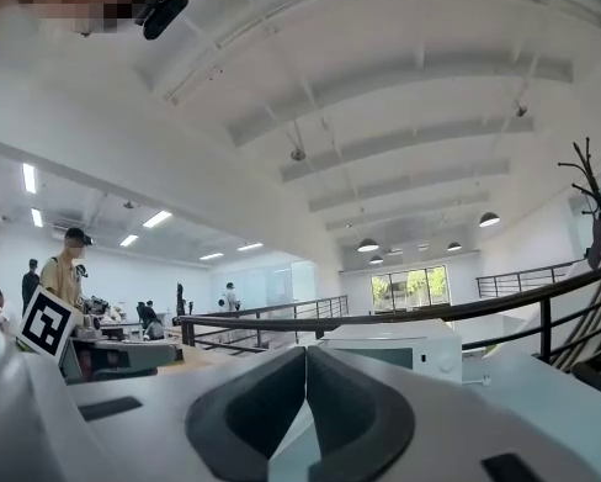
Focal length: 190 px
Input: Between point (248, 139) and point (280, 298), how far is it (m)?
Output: 3.9
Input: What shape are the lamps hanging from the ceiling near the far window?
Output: They are dome-shaped.
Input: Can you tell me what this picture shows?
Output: It shows a wide view past dark gripper jaws into a bright, white room with a dark railing, hanging lamps, and several people around work tables on the left.
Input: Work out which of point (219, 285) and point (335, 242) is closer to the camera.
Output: point (219, 285)
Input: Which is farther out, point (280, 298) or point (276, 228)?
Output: point (280, 298)
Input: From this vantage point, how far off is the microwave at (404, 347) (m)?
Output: 0.5
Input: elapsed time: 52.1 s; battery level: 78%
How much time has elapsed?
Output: 52.1 seconds
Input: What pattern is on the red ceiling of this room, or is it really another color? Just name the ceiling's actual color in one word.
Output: White
